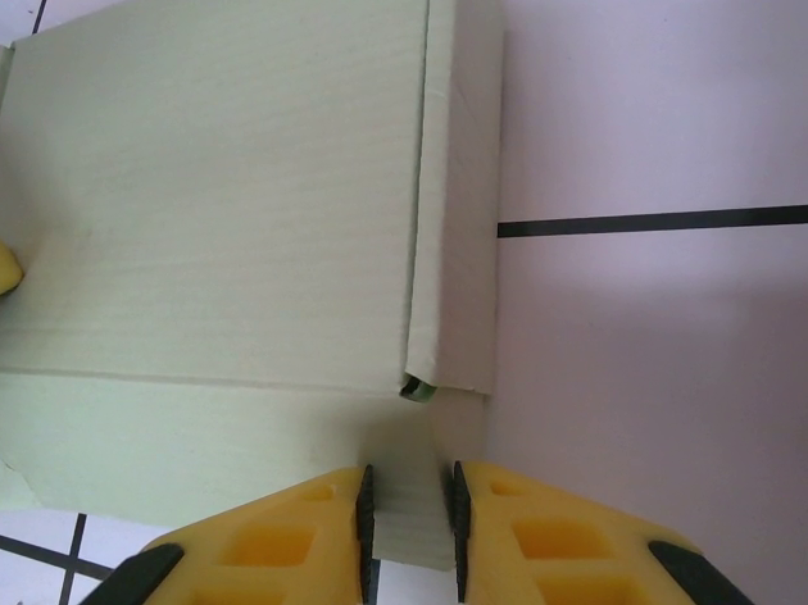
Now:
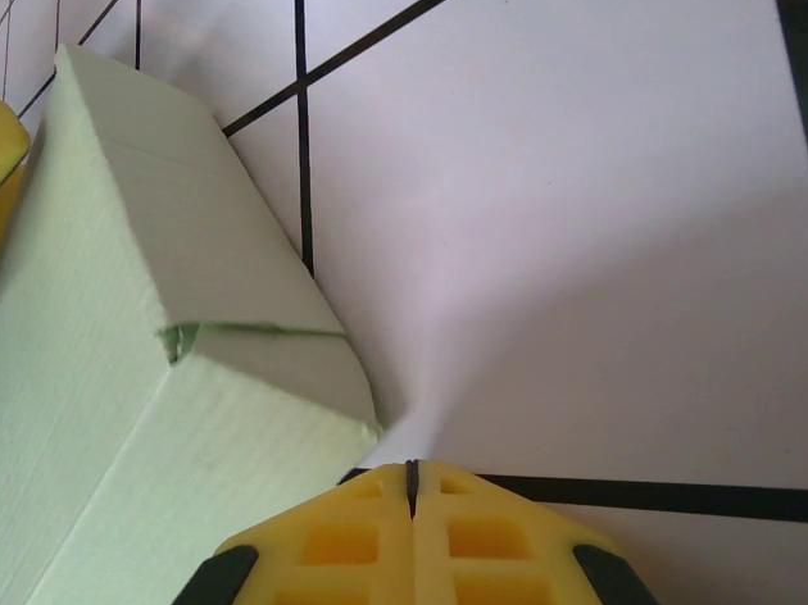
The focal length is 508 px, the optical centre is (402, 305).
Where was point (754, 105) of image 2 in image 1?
out of view
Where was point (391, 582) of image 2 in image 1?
on the gripper
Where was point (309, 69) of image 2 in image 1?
out of view
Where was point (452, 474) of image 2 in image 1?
on the gripper
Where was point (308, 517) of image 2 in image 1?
on the gripper
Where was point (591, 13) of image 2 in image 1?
out of view
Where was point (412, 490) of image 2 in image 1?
on the gripper
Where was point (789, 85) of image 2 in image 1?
out of view
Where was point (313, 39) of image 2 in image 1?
out of view
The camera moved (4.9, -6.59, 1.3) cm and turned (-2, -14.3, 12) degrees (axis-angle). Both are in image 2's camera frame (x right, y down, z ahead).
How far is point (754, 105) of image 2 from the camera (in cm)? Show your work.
Match in image 1: out of view, so can't triangulate
Estimated depth ≈ 7.0 cm
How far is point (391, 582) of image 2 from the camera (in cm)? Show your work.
Match in image 1: it moves with the camera, so can't triangulate
Estimated depth ≈ 5.5 cm
